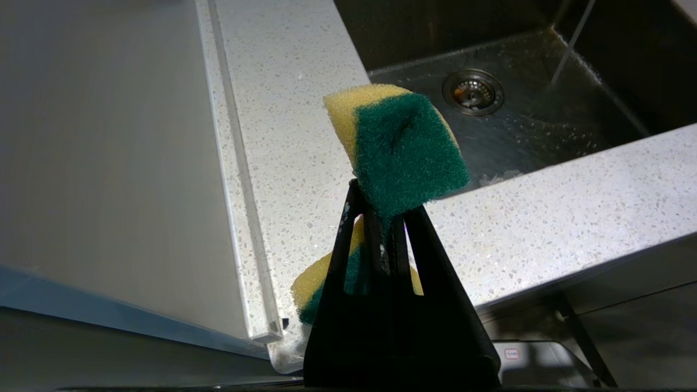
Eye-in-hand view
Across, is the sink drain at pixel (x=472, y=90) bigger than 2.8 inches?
yes
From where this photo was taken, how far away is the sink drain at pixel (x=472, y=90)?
27.4 inches
